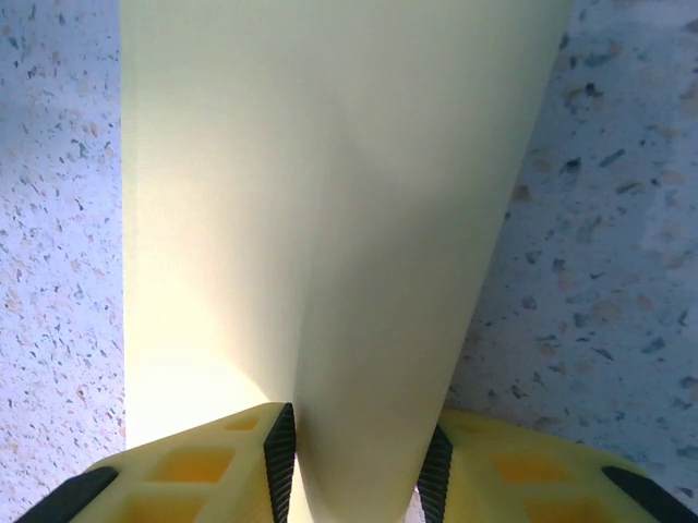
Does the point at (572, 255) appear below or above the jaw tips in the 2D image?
above
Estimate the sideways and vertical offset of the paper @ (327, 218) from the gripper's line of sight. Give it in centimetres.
left by 0.6 cm; up by 4.3 cm
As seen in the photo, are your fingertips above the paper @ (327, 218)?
no
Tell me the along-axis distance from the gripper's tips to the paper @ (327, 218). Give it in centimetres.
1.2 cm
